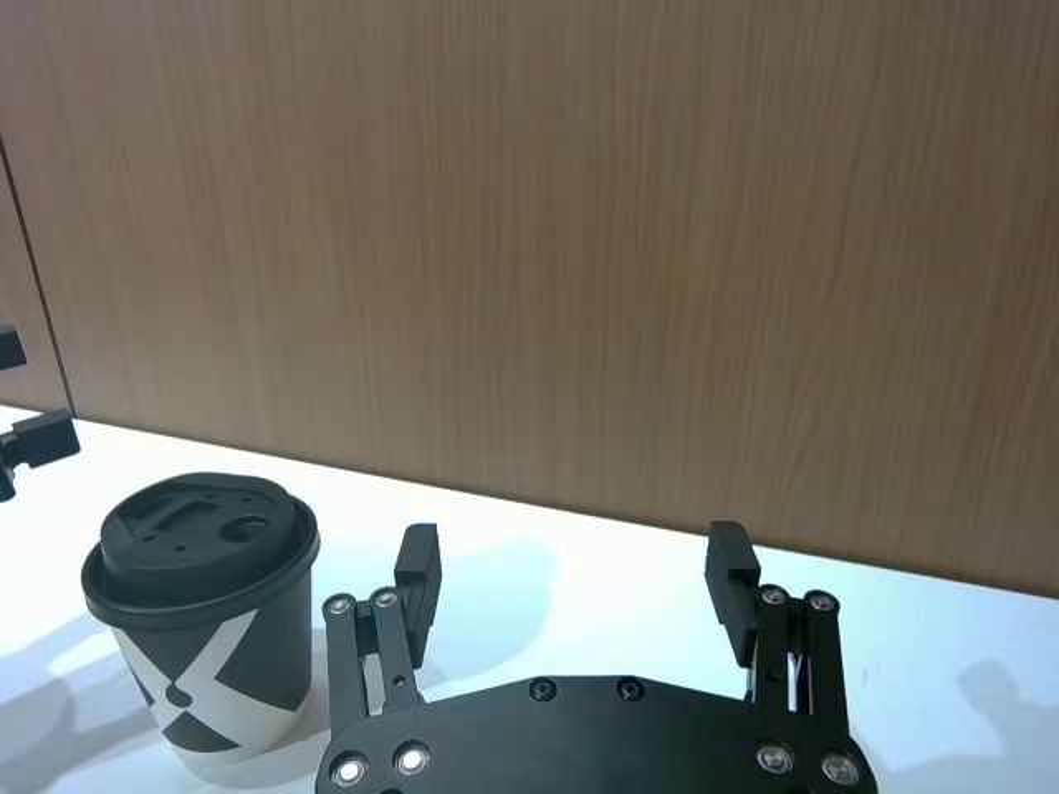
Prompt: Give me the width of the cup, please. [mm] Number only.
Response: 83

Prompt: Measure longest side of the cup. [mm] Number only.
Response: 122

